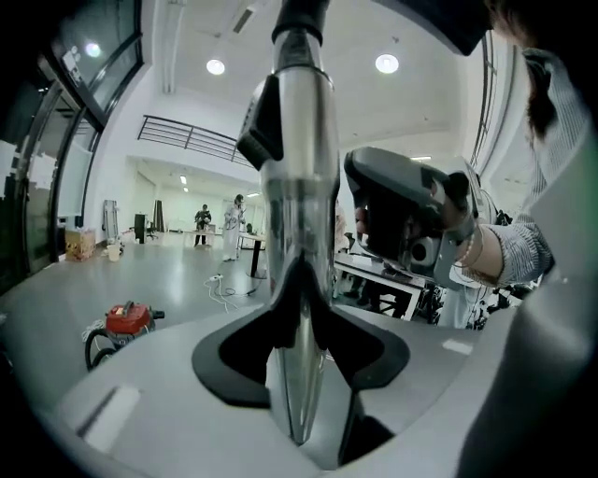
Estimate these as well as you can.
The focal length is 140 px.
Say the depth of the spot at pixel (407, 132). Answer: about 438.5 cm
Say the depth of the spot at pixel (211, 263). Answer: about 283.2 cm
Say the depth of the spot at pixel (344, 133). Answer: about 555.5 cm
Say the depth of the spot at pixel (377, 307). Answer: about 172.1 cm
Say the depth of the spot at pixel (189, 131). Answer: about 304.7 cm
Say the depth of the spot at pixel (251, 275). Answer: about 260.2 cm
